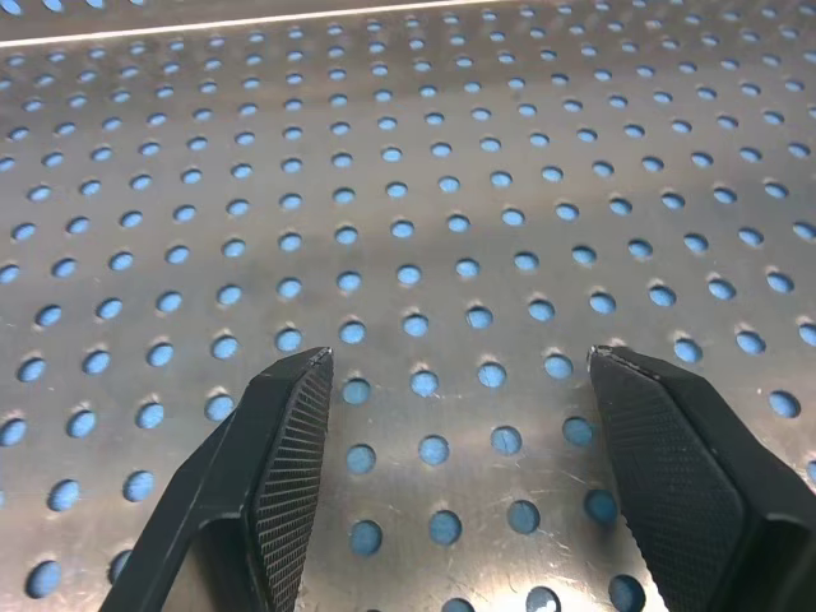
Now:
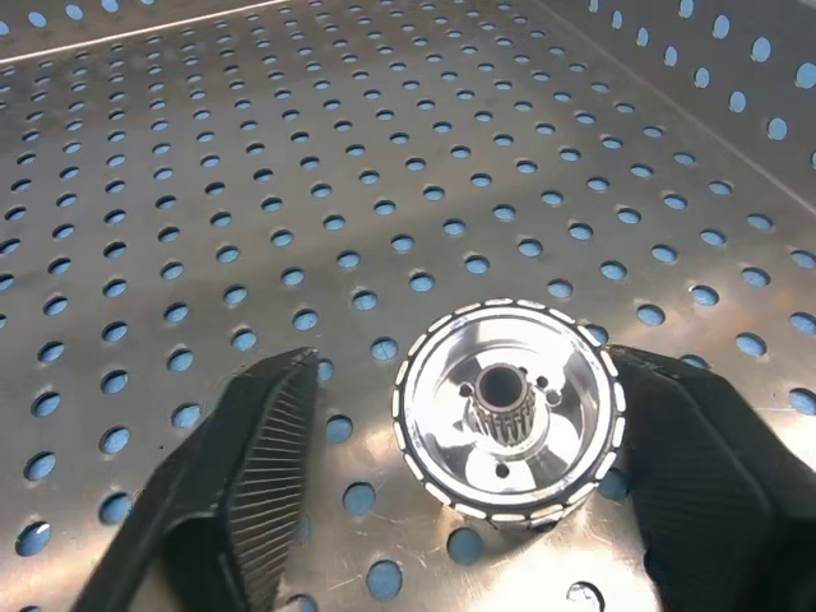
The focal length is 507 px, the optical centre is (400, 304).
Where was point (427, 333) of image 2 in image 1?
moved
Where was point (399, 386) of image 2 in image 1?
moved
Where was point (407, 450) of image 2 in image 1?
moved
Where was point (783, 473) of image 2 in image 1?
on the gripper
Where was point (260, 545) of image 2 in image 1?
on the gripper
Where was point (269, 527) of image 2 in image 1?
on the gripper
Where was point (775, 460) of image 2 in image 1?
on the gripper
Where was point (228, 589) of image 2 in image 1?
on the gripper
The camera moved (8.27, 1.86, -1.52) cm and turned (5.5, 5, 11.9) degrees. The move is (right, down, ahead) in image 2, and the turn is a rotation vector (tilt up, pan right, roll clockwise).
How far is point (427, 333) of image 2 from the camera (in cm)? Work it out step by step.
Same point in image 1: it moved, so can't triangulate
Depth by eye ~ 9.4 cm
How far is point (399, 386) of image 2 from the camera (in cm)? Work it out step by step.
Same point in image 1: it moved, so can't triangulate
Depth by eye ~ 9.0 cm
